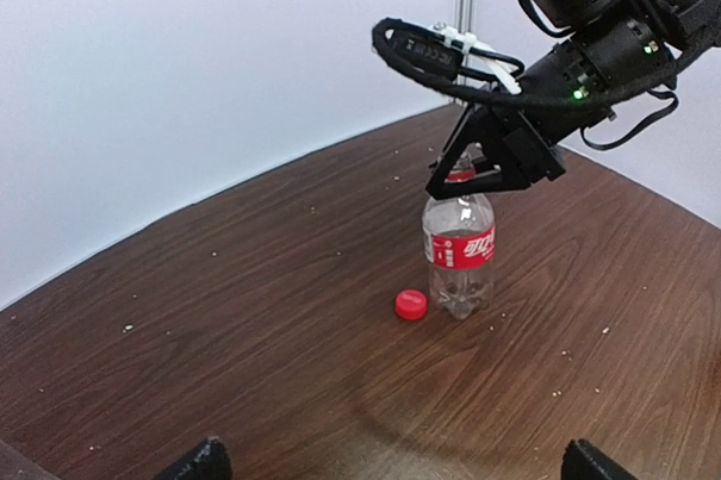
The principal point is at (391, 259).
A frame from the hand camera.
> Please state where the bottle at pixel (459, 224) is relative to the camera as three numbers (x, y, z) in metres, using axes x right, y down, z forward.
(0.055, -0.029, 0.325)
